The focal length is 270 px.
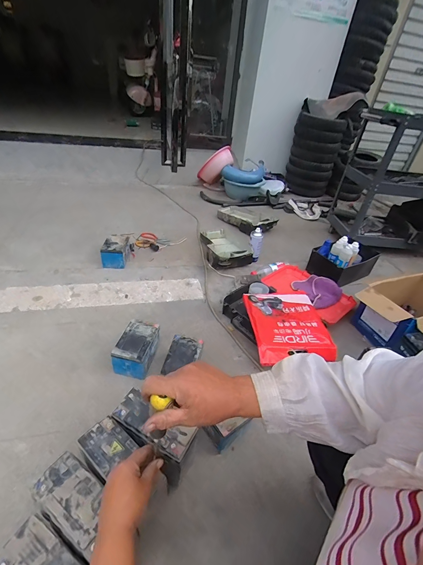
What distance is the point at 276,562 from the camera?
0.553m

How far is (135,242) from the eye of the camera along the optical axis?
155.5 centimetres

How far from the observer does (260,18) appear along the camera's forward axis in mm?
2075

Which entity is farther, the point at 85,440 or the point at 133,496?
the point at 85,440

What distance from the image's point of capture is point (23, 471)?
0.634 metres

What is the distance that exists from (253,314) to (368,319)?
472mm

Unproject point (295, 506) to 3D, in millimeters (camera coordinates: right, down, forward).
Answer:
(194, 513, 625)

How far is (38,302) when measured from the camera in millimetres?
1078

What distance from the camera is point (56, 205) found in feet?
5.571

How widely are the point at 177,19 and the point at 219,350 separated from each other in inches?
74.28

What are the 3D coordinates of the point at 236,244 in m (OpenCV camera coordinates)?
(0.147, -0.226, 1.604)

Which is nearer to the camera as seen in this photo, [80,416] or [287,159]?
[80,416]

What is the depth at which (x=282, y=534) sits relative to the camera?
58.9 centimetres

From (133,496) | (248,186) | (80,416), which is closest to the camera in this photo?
(133,496)

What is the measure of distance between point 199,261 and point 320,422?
1.138 metres

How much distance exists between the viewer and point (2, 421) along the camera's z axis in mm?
717

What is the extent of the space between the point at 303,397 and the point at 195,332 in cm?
70.7

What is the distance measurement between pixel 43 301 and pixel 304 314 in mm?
1034

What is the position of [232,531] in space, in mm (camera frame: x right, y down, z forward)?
(44, 538, 589)

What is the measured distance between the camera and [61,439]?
700 millimetres

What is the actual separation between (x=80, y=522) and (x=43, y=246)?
1.299m

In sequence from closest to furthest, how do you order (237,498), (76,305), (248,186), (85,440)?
(85,440) → (237,498) → (76,305) → (248,186)

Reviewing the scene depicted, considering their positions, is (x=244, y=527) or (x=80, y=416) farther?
(x=80, y=416)
